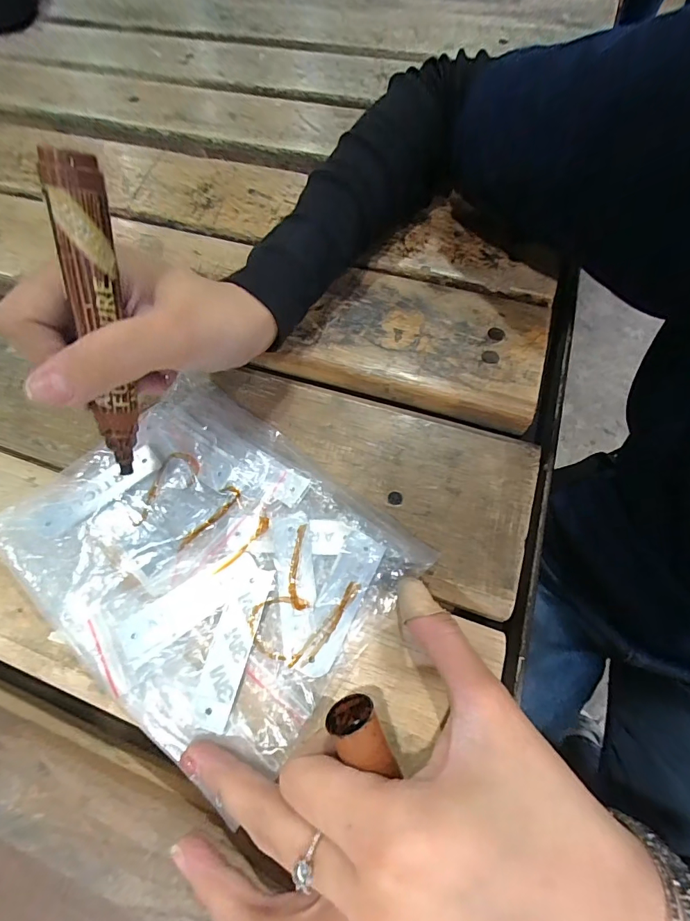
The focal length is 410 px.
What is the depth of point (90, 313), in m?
0.149
